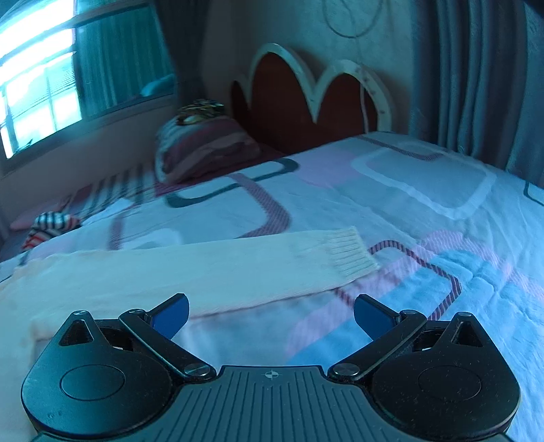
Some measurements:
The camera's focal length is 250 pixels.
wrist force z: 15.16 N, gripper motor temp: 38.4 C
Camera distance of the spot at 419,220?
Answer: 29.2 cm
Is the distance from the camera to the patterned bed near 425,190 smaller than the distance from the camera to the spot at 313,390?
Answer: no
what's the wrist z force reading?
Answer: 15.16 N
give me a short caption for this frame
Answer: Gripper above a bed with cloth
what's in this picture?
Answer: A black two-fingered gripper is over a bed with a blue patterned cover and a pale green cloth on it, with windows and dark curtains behind.
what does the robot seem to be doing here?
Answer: Probably handling or folding the cloth
